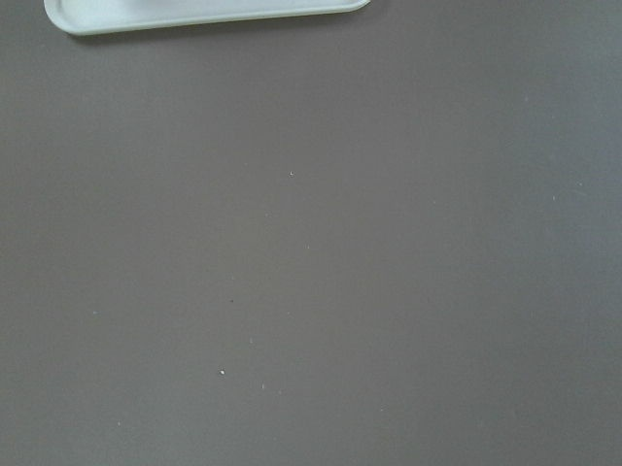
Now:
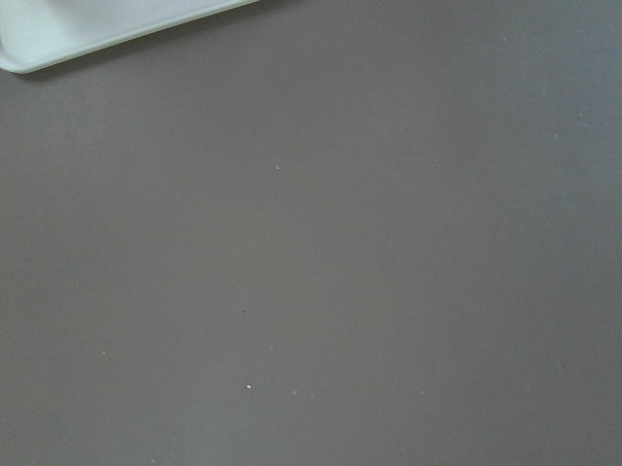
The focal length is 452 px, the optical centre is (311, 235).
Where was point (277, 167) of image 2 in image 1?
[292, 173]
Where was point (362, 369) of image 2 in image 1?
[331, 377]
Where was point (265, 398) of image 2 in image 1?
[235, 385]
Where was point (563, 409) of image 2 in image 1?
[509, 452]
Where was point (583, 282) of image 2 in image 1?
[552, 338]
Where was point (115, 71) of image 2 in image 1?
[160, 51]
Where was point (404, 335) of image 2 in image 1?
[377, 353]
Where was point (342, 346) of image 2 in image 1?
[317, 351]
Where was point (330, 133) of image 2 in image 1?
[348, 152]
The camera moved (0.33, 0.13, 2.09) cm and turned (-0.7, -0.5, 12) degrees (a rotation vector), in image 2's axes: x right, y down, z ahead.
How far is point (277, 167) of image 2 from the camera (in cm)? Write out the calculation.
Match in image 1: (292, 173)
Lens distortion: small
With the camera's turn undone = (292, 173) rotated by (0.7, 0.5, -12) degrees = (283, 172)
Parallax in x = 283 − 277 = 6 px, too small to triangulate
Depth ≈ 37.2 cm
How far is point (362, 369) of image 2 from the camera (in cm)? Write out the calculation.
Match in image 1: (331, 377)
Lens distortion: small
With the camera's turn undone = (331, 377) rotated by (0.7, 0.5, -12) degrees = (363, 363)
Parallax in y = 363 − 369 = -6 px, too small to triangulate
Depth ≈ 36.1 cm
